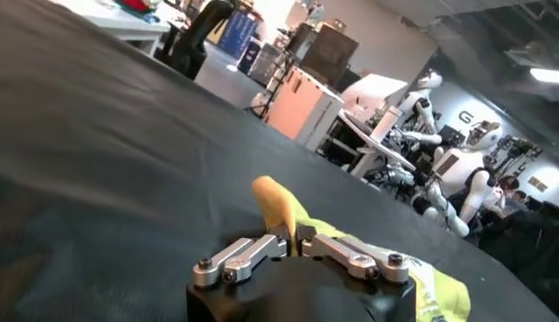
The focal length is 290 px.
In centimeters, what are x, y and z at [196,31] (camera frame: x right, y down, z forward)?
(-48.1, -74.8, 163.7)

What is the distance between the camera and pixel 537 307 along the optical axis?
59.5 cm

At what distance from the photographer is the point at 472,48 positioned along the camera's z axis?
20.069 feet

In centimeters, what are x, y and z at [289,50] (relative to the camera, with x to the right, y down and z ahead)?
(10.3, -120.1, 309.0)

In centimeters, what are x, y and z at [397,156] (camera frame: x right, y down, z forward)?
(60.5, -3.1, 147.2)

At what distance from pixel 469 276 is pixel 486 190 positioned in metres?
1.529

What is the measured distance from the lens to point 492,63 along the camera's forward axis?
6.178 m

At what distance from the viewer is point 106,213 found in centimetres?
19.9

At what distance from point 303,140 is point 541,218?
267.5cm

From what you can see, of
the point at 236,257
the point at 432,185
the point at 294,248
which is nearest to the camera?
the point at 236,257

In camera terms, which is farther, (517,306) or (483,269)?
(483,269)

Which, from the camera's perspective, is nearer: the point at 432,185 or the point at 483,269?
the point at 483,269

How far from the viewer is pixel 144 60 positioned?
50.6 cm

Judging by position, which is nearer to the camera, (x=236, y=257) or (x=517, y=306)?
(x=236, y=257)

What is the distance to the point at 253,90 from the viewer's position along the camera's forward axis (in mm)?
5093

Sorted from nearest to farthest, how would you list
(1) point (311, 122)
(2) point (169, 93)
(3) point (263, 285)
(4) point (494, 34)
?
1. (3) point (263, 285)
2. (2) point (169, 93)
3. (1) point (311, 122)
4. (4) point (494, 34)

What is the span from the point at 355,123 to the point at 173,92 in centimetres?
135.4

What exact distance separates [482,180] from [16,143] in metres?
2.114

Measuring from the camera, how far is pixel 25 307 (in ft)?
0.436

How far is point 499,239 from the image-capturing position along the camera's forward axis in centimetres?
282.4

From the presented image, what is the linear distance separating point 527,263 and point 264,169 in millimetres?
3261

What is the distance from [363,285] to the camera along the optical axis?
0.496 ft

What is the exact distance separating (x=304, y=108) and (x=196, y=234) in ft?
3.658
